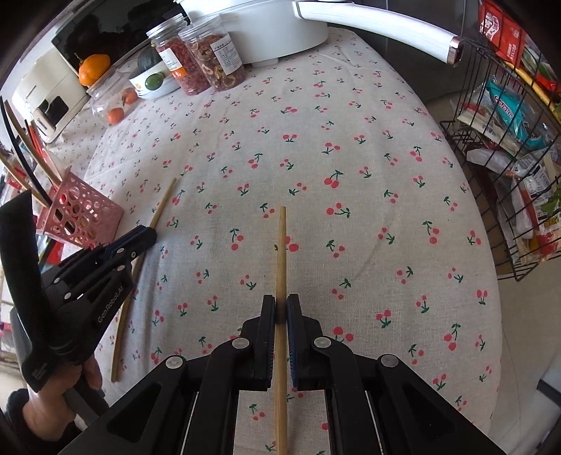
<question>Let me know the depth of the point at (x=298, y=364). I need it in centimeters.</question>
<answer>7.1 cm</answer>
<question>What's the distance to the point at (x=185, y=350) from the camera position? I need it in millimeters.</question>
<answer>146 mm</answer>
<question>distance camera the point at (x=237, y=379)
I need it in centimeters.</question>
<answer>6.5 cm</answer>
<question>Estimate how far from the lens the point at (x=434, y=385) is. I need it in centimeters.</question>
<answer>9.5 cm</answer>
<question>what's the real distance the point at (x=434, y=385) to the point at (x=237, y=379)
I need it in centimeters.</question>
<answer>13.0 cm</answer>
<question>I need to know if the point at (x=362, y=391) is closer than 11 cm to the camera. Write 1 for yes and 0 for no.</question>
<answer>1</answer>
